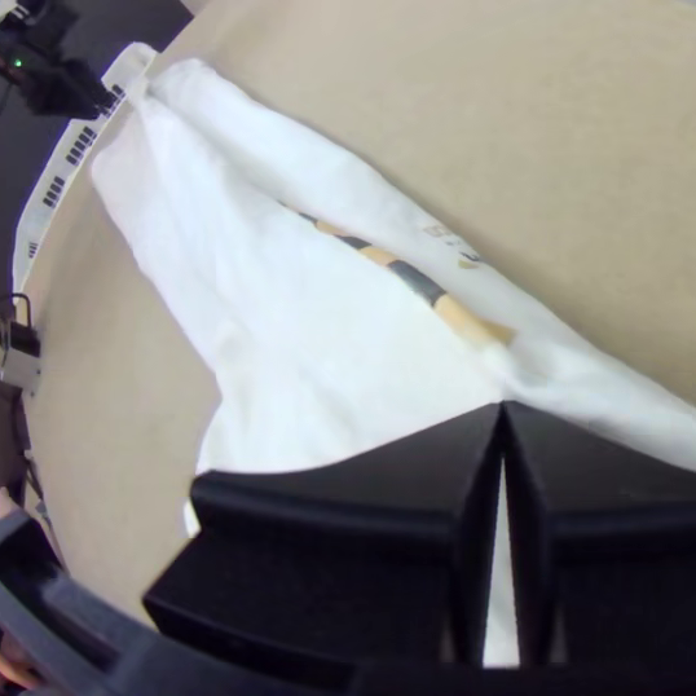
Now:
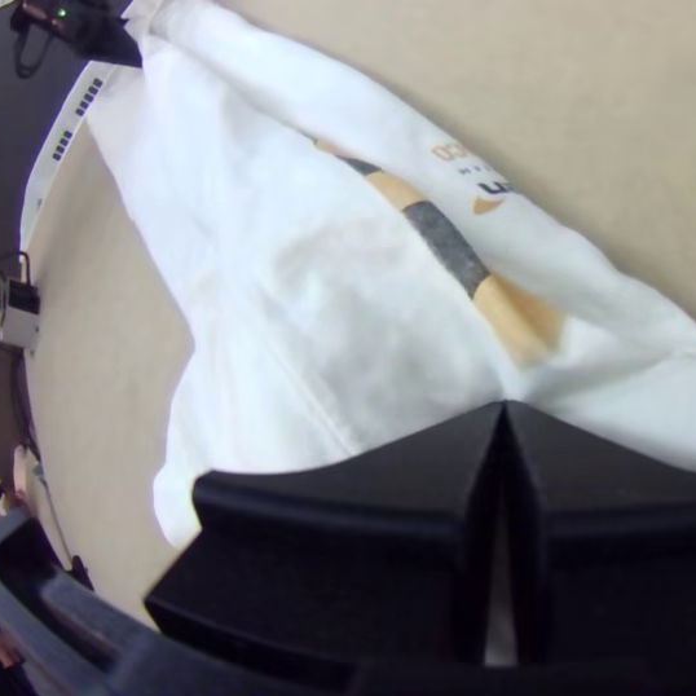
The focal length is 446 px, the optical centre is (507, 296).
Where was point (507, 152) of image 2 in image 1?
[482, 229]
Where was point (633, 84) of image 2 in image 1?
[584, 169]
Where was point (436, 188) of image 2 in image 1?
[423, 257]
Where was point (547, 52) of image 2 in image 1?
[515, 142]
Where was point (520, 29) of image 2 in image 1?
[492, 120]
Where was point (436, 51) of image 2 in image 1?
[423, 140]
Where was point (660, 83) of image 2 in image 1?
[606, 167]
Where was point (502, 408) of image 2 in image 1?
on the gripper
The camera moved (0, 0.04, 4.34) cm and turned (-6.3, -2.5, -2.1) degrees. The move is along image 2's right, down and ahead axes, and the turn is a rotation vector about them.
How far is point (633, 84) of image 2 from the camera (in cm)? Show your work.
Same point in image 1: (584, 169)
Lens distortion: too large to triangulate
Depth ≈ 15.7 cm
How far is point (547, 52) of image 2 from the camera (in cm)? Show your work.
Same point in image 1: (515, 142)
Lens distortion: too large to triangulate
Depth ≈ 17.1 cm
